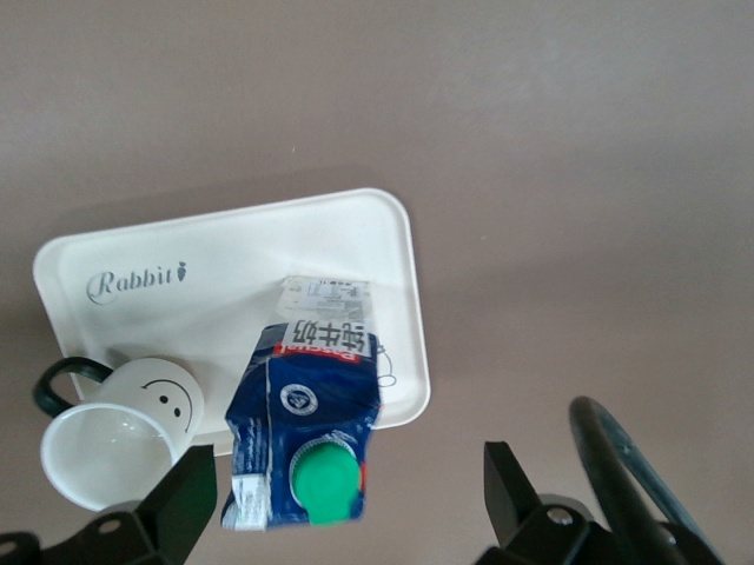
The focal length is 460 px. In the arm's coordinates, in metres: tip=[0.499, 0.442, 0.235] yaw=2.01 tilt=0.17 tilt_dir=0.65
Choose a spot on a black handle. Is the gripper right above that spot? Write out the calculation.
Black handle: pixel (51, 403)
Spot straight below the gripper: (352, 349)
Gap right in the picture ≈ -0.224 m
Gap up in the picture ≈ -0.069 m
Picture right, in the arm's axes = (cos(yaw), sin(yaw)) = (cos(2.01), sin(2.01)) = (-0.425, 0.905)
Picture up, in the arm's axes = (-sin(yaw), cos(yaw)) = (-0.905, -0.425)
Move = gap right × picture right + gap up × picture up = -0.224 × (-0.425, 0.905) + (-0.069) × (-0.905, -0.425) = (0.158, -0.173) m
Target = tip + move = (0.499, 0.442) + (0.158, -0.173) = (0.657, 0.269) m
Length of the move = √(0.158² + (-0.173)²) = 0.234 m
Lined up (within 0.02 m)? 0.234 ≥ 0.02, so no
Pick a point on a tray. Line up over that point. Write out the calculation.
Tray: pixel (182, 291)
Spot straight below the gripper: (352, 349)
Gap right in the picture ≈ -0.146 m
Gap up in the picture ≈ -0.008 m (measured in the arm's xy plane; from this camera angle, the point appears above the landing spot)
Picture right, in the arm's axes = (cos(yaw), sin(yaw)) = (cos(2.01), sin(2.01)) = (-0.425, 0.905)
Picture up, in the arm's axes = (-sin(yaw), cos(yaw)) = (-0.905, -0.425)
Move = gap right × picture right + gap up × picture up = -0.146 × (-0.425, 0.905) + (-0.008) × (-0.905, -0.425) = (0.069, -0.129) m
Target = tip + move = (0.499, 0.442) + (0.069, -0.129) = (0.568, 0.313) m
Length of the move = √(0.069² + (-0.129)²) = 0.146 m
Lined up already (within 0.02 m)? 0.146 ≥ 0.02, so no
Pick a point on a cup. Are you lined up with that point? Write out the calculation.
Cup: pixel (108, 447)
Spot straight below the gripper: (352, 349)
Gap right in the picture ≈ -0.208 m
Gap up in the picture ≈ -0.129 m
Picture right, in the arm's axes = (cos(yaw), sin(yaw)) = (cos(2.01), sin(2.01)) = (-0.425, 0.905)
Picture up, in the arm's axes = (-sin(yaw), cos(yaw)) = (-0.905, -0.425)
Move = gap right × picture right + gap up × picture up = -0.208 × (-0.425, 0.905) + (-0.129) × (-0.905, -0.425) = (0.205, -0.133) m
Target = tip + move = (0.499, 0.442) + (0.205, -0.133) = (0.704, 0.309) m
Length of the move = √(0.205² + (-0.133)²) = 0.244 m
Lined up (within 0.02 m)? 0.244 ≥ 0.02, so no
